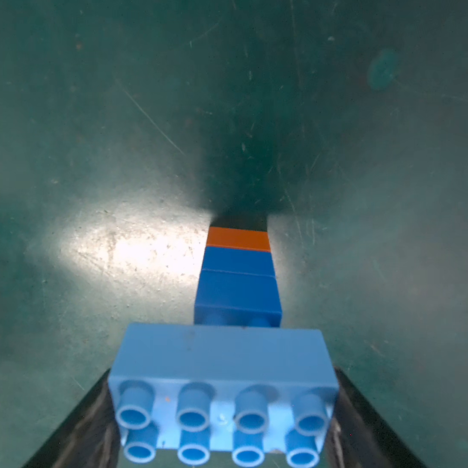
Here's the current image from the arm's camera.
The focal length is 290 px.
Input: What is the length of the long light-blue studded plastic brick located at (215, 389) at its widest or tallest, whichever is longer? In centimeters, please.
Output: 6.2 centimeters
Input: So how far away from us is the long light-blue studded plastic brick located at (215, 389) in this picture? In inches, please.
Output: 3.1 inches
